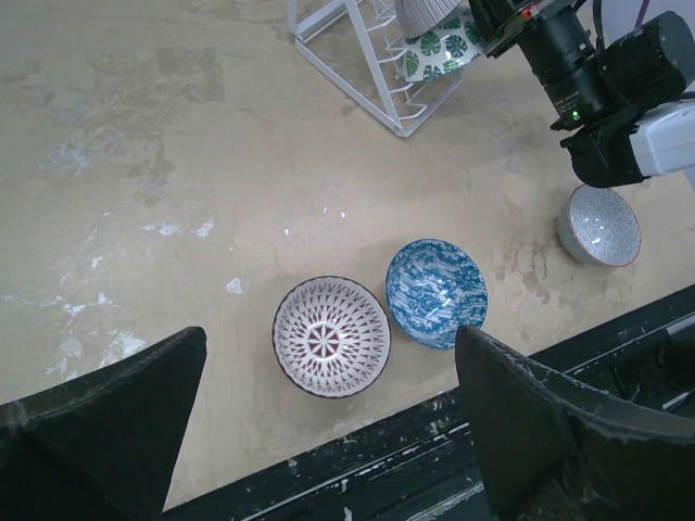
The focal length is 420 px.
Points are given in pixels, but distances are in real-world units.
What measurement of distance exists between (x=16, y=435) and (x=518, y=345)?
527 millimetres

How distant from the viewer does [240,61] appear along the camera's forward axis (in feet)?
1.733

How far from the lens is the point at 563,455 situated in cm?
7.5

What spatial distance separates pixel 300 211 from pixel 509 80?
419mm

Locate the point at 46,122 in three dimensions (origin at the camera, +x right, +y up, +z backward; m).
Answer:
(-0.321, 0.149, -0.437)

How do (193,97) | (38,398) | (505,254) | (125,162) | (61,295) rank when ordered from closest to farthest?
1. (38,398)
2. (61,295)
3. (125,162)
4. (193,97)
5. (505,254)

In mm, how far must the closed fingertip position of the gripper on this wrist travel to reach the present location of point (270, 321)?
305

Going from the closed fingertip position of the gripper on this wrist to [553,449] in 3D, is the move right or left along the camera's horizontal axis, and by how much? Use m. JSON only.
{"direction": "right", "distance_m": 0.046}

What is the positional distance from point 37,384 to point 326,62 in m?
0.491

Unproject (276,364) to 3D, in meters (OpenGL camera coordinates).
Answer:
(-0.078, -0.102, -0.431)

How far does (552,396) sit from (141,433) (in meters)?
0.094

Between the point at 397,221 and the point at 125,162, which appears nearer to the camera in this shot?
the point at 125,162

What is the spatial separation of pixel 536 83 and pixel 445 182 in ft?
0.912

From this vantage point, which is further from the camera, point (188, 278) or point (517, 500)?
point (188, 278)

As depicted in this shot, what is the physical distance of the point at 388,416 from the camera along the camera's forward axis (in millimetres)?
447

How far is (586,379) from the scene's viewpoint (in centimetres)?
52.9

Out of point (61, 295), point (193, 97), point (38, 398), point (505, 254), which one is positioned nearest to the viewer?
point (38, 398)

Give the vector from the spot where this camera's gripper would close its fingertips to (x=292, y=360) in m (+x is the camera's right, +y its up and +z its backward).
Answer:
(-0.051, -0.069, -0.263)

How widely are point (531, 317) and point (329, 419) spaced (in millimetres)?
288

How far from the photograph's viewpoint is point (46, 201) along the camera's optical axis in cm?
41.3

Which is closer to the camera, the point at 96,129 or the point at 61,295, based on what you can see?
the point at 61,295

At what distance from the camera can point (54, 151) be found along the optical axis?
1.412ft

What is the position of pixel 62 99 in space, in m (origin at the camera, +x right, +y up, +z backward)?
(-0.313, 0.178, -0.449)

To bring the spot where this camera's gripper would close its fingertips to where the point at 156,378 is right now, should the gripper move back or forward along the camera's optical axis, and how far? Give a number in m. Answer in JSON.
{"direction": "back", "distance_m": 0.037}

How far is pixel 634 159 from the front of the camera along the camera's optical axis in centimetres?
41.6

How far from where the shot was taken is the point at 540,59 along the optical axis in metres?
0.429

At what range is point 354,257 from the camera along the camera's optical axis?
1.612ft
